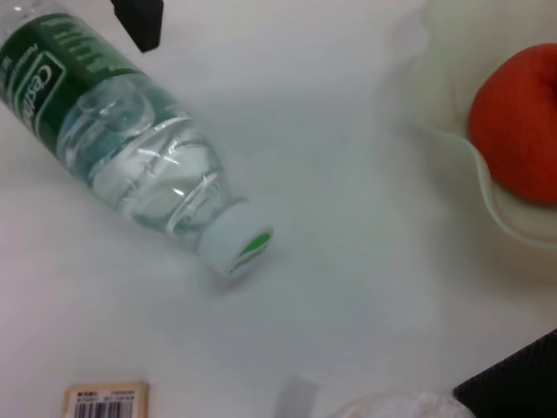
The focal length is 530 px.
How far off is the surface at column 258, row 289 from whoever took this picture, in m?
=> 0.255 m.
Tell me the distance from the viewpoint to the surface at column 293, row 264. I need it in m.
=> 0.263 m.
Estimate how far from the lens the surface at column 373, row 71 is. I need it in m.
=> 0.334 m.
